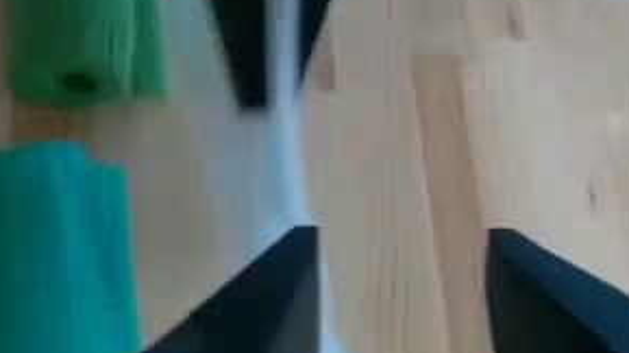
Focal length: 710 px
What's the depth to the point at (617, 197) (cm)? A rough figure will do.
I'd estimate 38 cm.

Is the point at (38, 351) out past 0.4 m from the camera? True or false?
False.

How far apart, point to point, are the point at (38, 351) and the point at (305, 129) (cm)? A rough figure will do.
Approximately 14 cm.

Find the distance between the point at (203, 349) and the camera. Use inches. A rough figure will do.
Roughly 3 in from the viewpoint.

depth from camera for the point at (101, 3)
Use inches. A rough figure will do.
I'd estimate 9 in.

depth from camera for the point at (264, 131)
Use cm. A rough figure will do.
29 cm or so.

